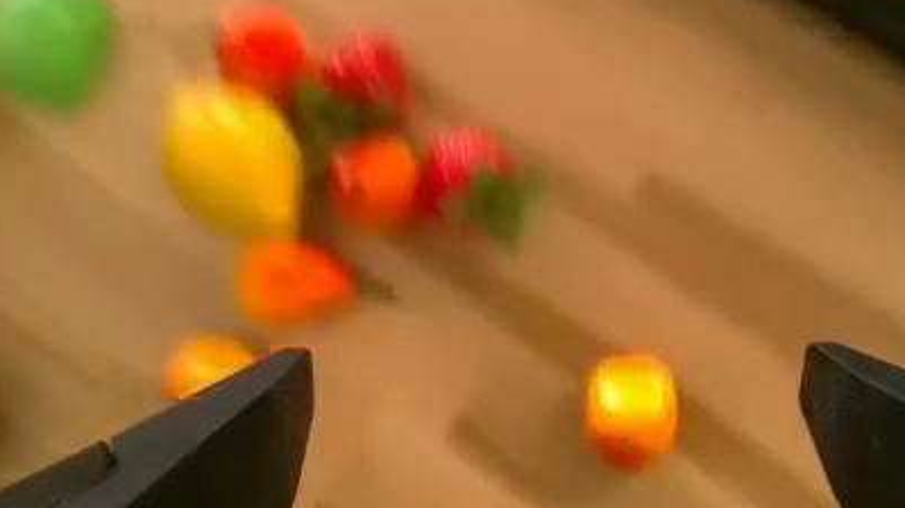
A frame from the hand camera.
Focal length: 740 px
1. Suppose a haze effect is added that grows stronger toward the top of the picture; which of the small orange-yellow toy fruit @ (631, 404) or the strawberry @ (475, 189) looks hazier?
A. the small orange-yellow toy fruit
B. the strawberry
B.
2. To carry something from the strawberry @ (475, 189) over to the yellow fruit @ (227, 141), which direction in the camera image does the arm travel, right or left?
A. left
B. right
A.
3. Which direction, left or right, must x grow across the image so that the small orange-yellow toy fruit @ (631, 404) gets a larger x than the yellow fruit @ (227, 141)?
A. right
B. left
A.
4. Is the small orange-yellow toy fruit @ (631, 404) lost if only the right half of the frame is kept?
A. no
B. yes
A.
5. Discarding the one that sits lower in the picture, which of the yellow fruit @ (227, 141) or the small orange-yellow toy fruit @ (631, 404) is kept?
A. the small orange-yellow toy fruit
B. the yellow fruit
B.
